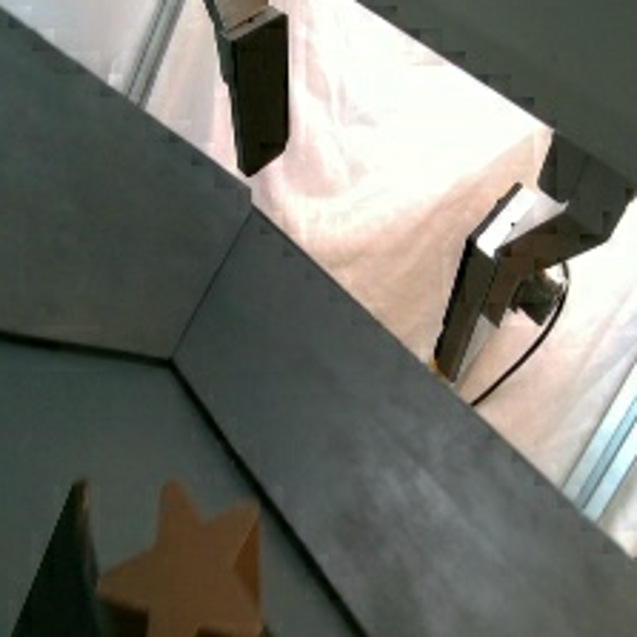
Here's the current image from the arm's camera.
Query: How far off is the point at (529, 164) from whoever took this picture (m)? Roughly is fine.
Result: roughly 0.58 m
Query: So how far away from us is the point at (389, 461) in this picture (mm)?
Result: roughly 420 mm
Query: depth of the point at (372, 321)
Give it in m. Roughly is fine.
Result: roughly 0.52 m
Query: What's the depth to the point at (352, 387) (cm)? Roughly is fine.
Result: roughly 46 cm
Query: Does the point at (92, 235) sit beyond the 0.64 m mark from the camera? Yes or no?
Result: no
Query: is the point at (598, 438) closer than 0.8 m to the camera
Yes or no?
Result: yes
